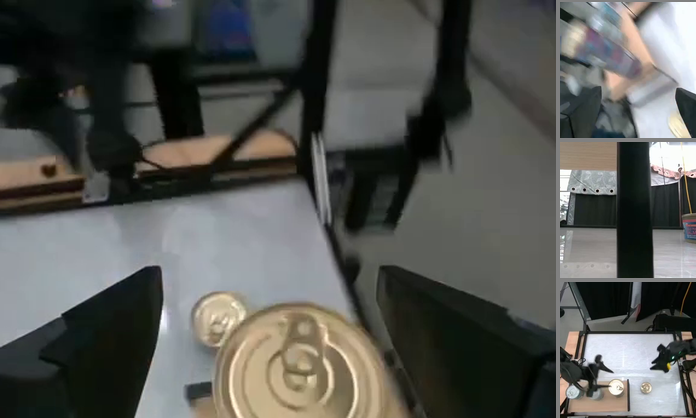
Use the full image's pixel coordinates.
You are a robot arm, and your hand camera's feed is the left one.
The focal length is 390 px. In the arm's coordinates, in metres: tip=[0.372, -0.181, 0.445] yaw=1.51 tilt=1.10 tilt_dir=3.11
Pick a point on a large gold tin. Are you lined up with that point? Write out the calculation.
Large gold tin: at (302, 368)
Going straight down, the gripper lands at: (266, 409)
Error right in the picture ≈ 0.018 m
Error up in the picture ≈ 0.017 m
Picture right, in the arm's axes = (cos(yaw), sin(yaw)) = (cos(1.51), sin(1.51)) = (0.061, 0.998)
Picture up, in the arm's axes = (-sin(yaw), cos(yaw)) = (-0.998, 0.061)
Move = error right × picture right + error up × picture up = 0.018 × (0.061, 0.998) + 0.017 × (-0.998, 0.061) = (-0.016, 0.019) m
New position = tip + move = (0.372, -0.181) + (-0.016, 0.019) = (0.356, -0.162) m
Distance to move = √((-0.016)² + 0.019²) = 0.025 m
Lined up (within 0.02 m)? 0.025 ≥ 0.02, so no
